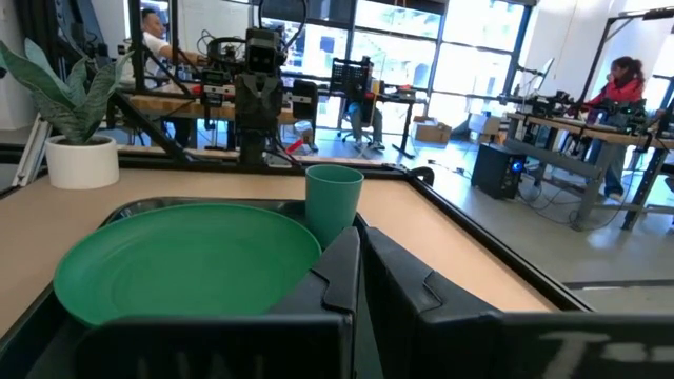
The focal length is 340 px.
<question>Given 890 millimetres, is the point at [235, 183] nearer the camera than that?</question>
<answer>yes</answer>
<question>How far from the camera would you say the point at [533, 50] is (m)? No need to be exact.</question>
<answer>The point at [533, 50] sits about 4.65 metres away.</answer>
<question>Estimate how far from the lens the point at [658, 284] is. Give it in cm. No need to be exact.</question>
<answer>Close to 228 centimetres.</answer>
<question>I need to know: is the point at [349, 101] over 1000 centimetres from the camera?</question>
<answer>no</answer>
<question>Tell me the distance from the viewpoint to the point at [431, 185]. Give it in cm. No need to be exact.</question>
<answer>Close to 81 centimetres.</answer>
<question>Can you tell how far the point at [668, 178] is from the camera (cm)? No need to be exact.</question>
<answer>The point at [668, 178] sits about 325 centimetres away.</answer>
